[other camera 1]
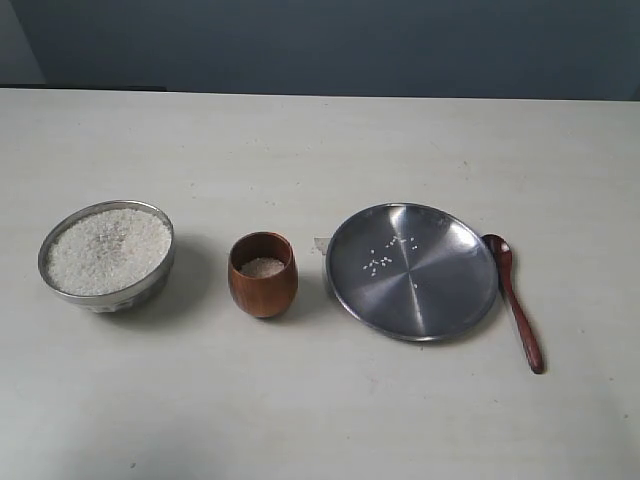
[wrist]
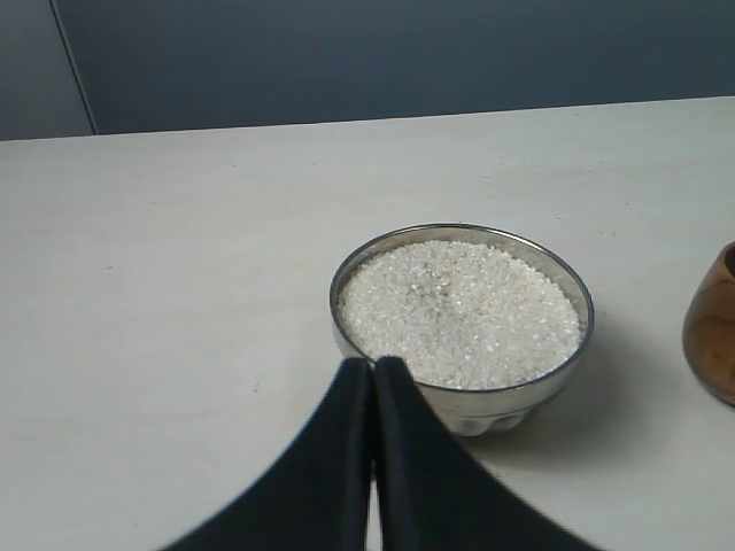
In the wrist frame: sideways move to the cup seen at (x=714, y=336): 18 cm right
